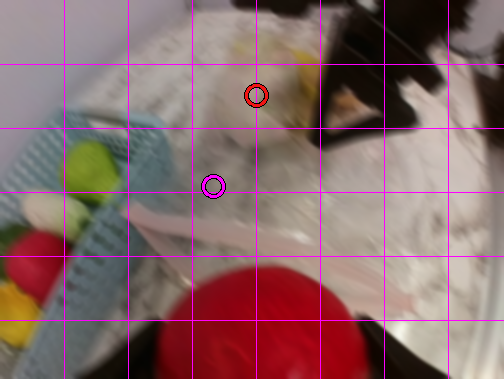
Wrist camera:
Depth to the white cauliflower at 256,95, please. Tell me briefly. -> The white cauliflower at 256,95 sits about 23.9 centimetres away.
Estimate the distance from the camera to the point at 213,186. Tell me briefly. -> I'd estimate 28.0 centimetres.
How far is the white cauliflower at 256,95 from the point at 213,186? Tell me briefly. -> I get 10.5 centimetres.
